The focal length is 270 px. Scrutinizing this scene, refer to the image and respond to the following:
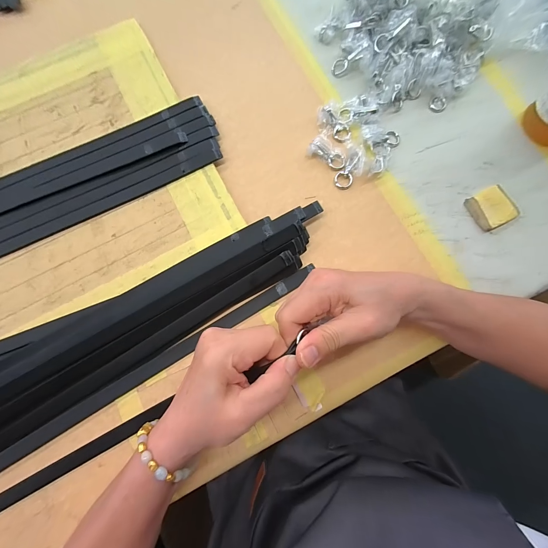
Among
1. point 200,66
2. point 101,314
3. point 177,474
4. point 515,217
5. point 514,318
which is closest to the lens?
point 177,474

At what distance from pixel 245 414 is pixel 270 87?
1.286ft

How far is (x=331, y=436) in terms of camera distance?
38.2 centimetres

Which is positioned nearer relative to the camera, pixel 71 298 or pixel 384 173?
pixel 71 298

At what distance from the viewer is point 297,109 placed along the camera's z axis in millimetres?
361

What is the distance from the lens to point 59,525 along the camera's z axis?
0.262m

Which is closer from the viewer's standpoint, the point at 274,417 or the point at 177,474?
the point at 177,474

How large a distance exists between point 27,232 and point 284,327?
1.061 ft

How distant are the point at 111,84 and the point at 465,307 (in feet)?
1.625

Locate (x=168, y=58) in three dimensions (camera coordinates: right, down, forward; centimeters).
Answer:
(-14.4, -29.2, 37.0)

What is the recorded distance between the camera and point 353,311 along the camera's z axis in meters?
0.224

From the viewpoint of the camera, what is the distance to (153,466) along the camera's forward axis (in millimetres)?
205

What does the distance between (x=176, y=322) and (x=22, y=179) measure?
0.848ft

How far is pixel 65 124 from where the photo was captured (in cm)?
34.7

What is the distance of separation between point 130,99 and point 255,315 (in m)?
0.325

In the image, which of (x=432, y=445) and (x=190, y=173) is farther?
(x=432, y=445)

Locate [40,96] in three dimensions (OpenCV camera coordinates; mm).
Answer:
(-302, -230, 354)

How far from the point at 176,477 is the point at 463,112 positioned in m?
0.520

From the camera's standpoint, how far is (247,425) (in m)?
0.189

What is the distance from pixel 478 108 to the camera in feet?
1.189

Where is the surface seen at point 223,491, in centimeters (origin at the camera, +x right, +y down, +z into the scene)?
(-7.8, 33.5, 42.0)

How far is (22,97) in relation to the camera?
35.4cm

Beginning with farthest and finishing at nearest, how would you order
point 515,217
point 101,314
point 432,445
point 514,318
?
point 432,445, point 515,217, point 101,314, point 514,318
